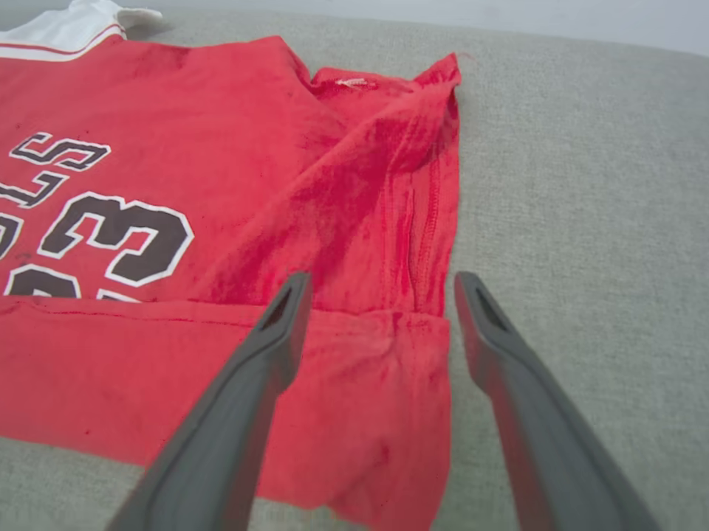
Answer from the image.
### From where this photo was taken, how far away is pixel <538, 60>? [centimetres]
Looks like 26.9 centimetres.

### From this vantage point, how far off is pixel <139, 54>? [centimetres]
Its depth is about 26.4 centimetres.

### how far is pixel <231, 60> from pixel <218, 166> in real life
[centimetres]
My estimate is 9.0 centimetres.

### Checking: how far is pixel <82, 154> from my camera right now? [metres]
That's 0.228 metres.

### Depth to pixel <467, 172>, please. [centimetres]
The camera is 20.9 centimetres from pixel <467, 172>.

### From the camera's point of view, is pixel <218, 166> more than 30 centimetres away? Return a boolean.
False

